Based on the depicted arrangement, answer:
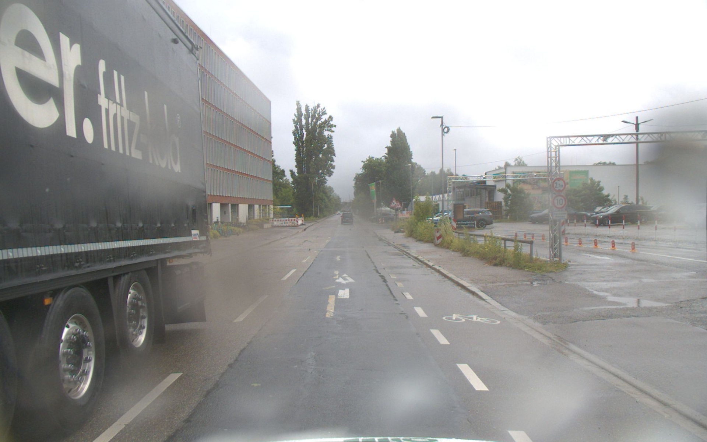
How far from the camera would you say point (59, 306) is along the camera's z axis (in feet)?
12.3

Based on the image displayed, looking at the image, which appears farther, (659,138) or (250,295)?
(659,138)

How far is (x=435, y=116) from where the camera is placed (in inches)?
1203

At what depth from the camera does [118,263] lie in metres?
4.65

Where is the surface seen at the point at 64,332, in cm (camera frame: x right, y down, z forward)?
(-196, 73, 396)

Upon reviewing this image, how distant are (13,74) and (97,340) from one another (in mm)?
2149

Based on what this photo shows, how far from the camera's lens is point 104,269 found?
188 inches

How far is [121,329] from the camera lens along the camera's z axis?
4923 mm

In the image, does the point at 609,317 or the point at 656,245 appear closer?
the point at 609,317

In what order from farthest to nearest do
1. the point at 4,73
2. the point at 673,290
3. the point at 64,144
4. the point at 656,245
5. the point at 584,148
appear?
the point at 656,245 > the point at 584,148 > the point at 673,290 > the point at 64,144 > the point at 4,73

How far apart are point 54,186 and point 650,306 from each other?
8857 millimetres

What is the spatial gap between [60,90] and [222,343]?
357 centimetres

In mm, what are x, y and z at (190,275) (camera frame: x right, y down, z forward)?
(-2127, 699, 7481)

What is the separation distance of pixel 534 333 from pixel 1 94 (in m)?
6.66

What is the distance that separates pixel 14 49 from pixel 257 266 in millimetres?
15124

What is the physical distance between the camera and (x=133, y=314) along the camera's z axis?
5.36 metres

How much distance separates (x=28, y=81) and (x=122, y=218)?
1.58 metres

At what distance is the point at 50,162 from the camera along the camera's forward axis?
3.40m

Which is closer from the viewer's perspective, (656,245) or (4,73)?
(4,73)

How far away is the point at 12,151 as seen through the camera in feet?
10.9

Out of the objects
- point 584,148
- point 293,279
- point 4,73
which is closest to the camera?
point 4,73

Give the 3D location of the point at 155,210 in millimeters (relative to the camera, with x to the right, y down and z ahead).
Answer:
(-2017, -66, 5889)

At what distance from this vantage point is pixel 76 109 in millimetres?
4336
